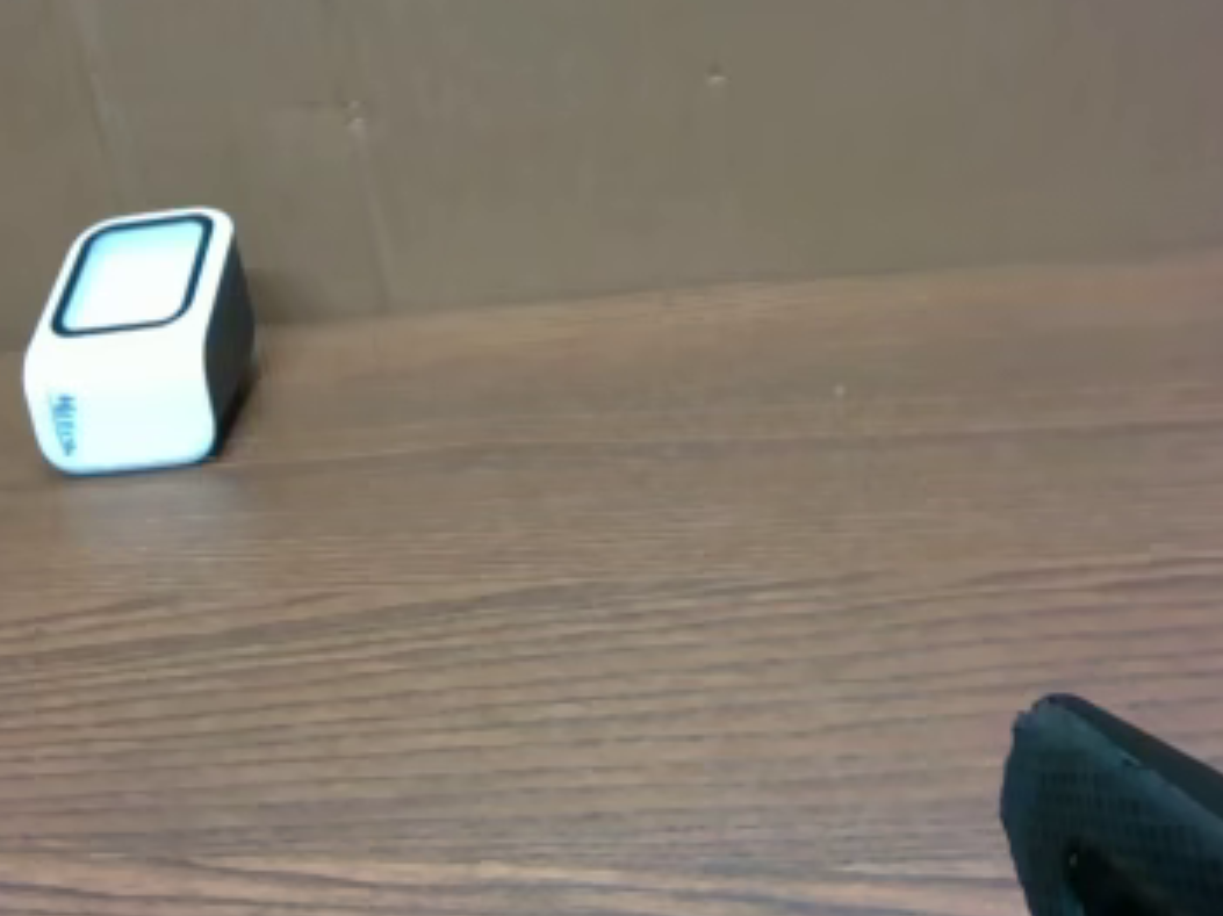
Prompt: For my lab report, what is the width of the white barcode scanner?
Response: 11.4cm.

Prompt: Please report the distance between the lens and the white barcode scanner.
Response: 52.4cm.

